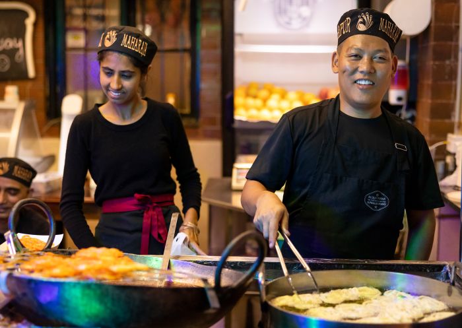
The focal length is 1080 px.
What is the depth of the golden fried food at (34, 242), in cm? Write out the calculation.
Edges: (19, 239), (44, 247)
Physical size ≈ 6.5 cm
Size in the image = √((44 − 19)² + (247 − 239)²) = 26 px
Distance = focal length × physical size ÷ size in the image = 1080 × 6.5 ÷ 26 = 270.0 cm
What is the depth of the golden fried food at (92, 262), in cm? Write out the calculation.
Edges: (19, 267), (149, 267)
Physical size ≈ 26.5 cm
Size in the image = 149 − 19 = 130 px
Distance = focal length × physical size ÷ size in the image = 1080 × 26.5 ÷ 130 = 220.2 cm
